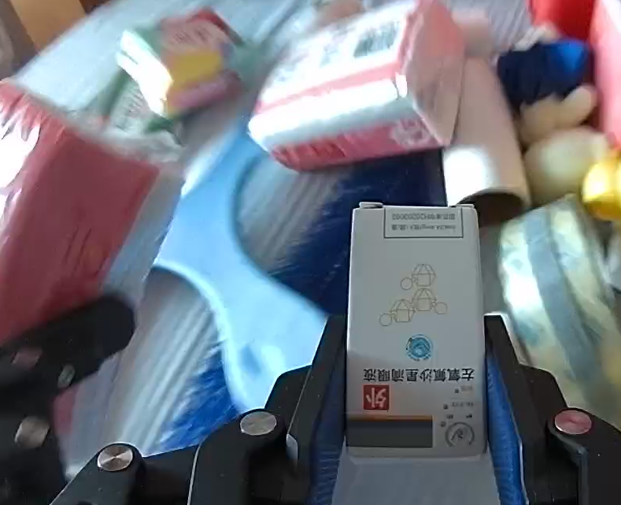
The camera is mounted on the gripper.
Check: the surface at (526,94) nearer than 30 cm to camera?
yes
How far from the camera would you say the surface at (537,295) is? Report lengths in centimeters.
19.0
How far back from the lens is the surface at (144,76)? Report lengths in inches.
13.2
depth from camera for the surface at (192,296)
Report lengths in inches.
11.3
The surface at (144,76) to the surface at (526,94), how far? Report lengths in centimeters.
27.0
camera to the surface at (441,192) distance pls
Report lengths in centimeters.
28.3
